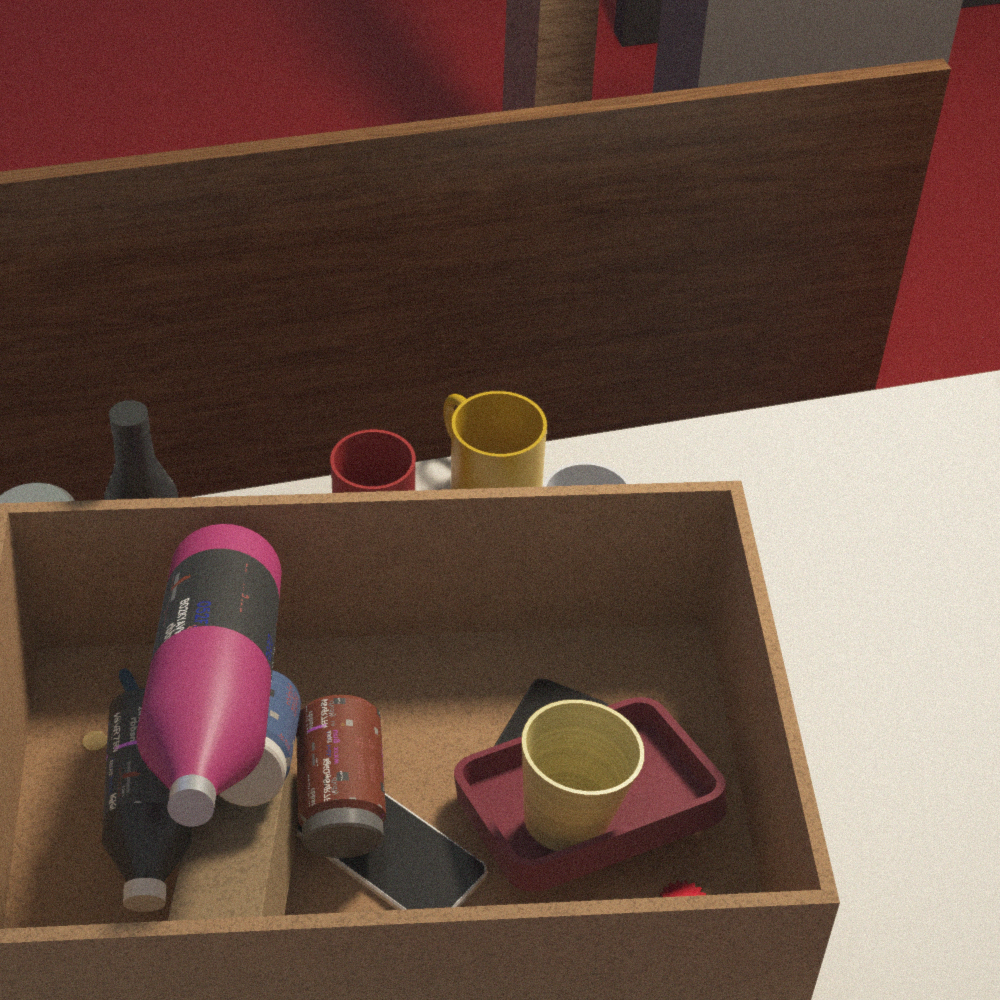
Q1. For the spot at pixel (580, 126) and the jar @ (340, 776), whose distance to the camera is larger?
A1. spot at pixel (580, 126)

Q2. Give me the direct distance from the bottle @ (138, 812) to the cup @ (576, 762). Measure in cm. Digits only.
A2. 33

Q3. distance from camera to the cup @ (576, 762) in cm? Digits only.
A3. 145

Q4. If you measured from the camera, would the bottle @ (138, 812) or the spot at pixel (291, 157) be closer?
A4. bottle @ (138, 812)

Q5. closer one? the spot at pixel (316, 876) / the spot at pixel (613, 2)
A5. spot at pixel (316, 876)

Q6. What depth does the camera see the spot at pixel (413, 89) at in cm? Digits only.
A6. 374

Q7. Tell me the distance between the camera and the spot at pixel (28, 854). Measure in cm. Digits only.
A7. 145

